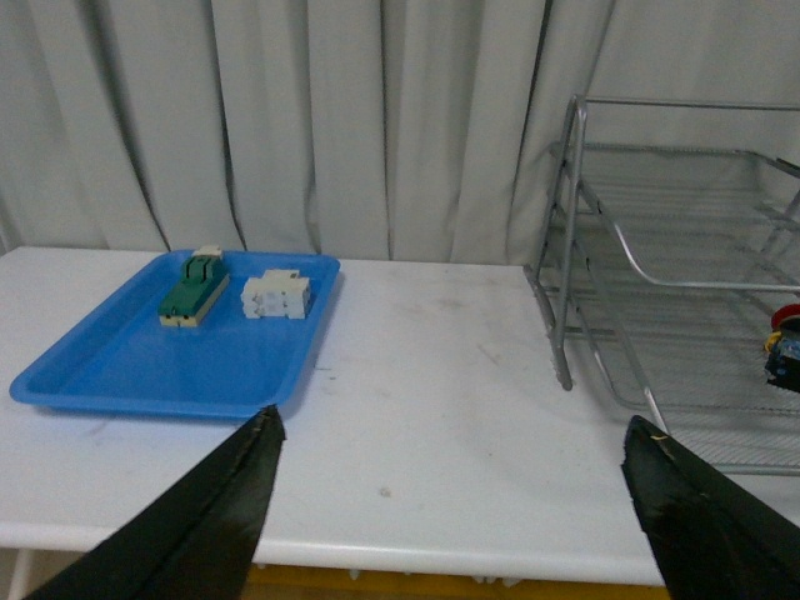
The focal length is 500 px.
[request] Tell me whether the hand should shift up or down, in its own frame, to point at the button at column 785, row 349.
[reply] down
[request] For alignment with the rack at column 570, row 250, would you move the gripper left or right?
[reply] right
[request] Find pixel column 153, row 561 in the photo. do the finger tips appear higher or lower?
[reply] higher
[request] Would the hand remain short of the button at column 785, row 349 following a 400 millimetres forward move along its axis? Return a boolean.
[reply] false
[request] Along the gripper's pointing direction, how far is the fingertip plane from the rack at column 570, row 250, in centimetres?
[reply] 39.1 centimetres
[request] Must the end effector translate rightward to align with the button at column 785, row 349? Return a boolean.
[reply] true
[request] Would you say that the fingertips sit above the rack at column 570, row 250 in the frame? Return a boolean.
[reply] false
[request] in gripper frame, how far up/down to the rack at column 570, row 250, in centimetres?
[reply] down by 13.5 centimetres
